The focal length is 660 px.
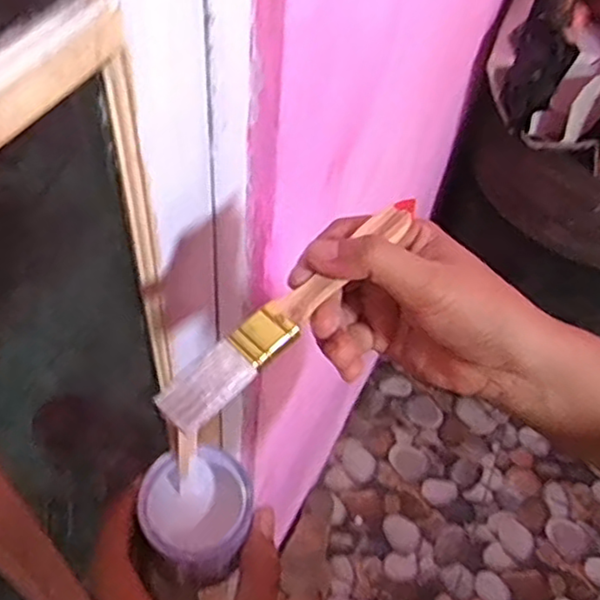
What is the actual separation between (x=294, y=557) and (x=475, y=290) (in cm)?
126.9

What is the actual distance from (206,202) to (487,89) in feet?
3.089

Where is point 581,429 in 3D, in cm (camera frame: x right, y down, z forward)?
(15.9, 7.3, 37.2)

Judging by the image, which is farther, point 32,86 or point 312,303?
point 312,303

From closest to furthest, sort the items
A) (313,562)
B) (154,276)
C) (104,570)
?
(104,570)
(154,276)
(313,562)

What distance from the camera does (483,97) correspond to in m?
1.207

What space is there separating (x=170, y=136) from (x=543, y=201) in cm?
106.5

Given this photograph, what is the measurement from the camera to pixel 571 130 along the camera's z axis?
3.927ft

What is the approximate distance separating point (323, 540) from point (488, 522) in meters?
0.397

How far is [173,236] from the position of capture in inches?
14.92

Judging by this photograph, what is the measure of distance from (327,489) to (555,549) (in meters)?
0.541

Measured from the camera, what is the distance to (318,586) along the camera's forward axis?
143.8 centimetres

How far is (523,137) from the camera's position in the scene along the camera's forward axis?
4.048 ft

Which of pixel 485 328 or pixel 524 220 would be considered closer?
pixel 485 328

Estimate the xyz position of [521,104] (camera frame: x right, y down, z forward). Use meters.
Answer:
(0.404, -0.356, 1.197)

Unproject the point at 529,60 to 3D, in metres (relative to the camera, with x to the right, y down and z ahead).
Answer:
(0.400, -0.418, 1.144)

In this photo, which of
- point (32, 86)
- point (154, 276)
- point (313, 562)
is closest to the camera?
point (32, 86)

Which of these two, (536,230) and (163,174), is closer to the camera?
(163,174)

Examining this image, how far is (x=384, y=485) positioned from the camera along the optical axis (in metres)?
1.597

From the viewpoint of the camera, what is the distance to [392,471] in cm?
161.1

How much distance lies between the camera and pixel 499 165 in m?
1.265

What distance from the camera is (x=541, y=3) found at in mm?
1140

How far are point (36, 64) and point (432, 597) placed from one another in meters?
1.487
